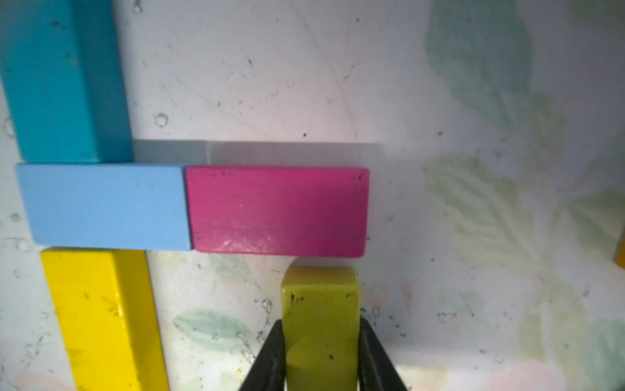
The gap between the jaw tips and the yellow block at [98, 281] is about 0.089 m.
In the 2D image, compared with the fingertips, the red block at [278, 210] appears higher.
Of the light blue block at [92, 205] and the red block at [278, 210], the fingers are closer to the red block.
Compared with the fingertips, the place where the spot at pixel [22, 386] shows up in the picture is lower.
